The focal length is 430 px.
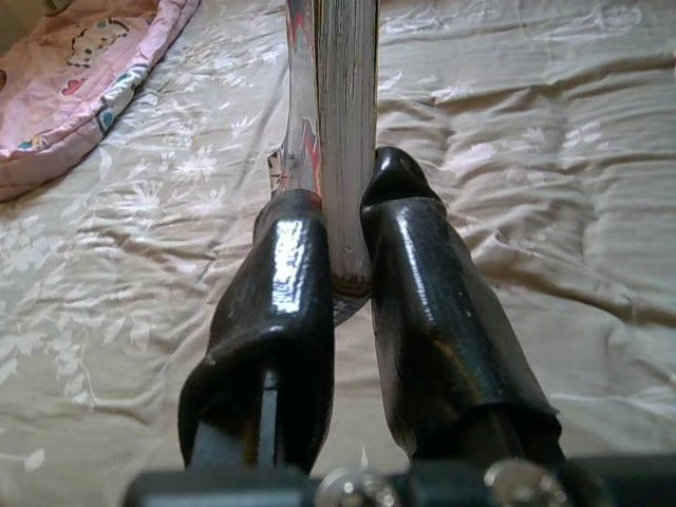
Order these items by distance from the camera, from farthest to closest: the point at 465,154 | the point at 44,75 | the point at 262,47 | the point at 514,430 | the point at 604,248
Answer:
the point at 44,75 → the point at 262,47 → the point at 465,154 → the point at 604,248 → the point at 514,430

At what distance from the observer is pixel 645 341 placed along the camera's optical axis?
0.332 metres

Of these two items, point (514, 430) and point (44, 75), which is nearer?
point (514, 430)

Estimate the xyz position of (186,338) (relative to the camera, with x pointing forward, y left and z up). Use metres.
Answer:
(0.458, 0.159, -0.095)

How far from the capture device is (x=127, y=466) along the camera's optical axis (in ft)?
1.260

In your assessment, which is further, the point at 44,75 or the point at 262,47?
the point at 44,75

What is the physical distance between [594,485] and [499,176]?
1.591 feet

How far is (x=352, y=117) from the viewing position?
0.253 ft

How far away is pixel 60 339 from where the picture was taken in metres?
0.503

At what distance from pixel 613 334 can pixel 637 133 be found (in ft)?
0.884

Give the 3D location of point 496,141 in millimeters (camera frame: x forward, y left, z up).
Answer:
(533, -209, 140)

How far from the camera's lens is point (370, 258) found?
80 mm

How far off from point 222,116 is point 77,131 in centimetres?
26.3

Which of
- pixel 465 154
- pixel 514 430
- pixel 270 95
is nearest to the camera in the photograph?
pixel 514 430

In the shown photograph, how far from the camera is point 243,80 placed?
812 mm

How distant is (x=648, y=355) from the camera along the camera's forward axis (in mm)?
325

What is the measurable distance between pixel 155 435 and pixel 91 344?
15.8 cm

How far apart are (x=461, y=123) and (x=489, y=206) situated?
166 millimetres

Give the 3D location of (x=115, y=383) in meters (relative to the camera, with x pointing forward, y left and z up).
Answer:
(0.444, 0.229, -0.140)

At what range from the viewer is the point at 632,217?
415 mm

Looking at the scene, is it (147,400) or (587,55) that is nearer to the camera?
(147,400)

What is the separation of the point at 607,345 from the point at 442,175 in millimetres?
262

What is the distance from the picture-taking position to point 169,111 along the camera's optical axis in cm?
81.1
